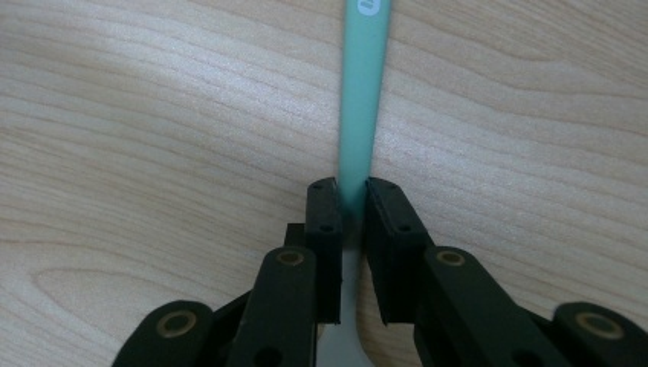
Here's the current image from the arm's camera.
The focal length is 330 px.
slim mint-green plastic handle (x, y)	x=359, y=100
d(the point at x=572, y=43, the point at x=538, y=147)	1.4 in
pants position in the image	can't see any pants
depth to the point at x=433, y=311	2.6 in
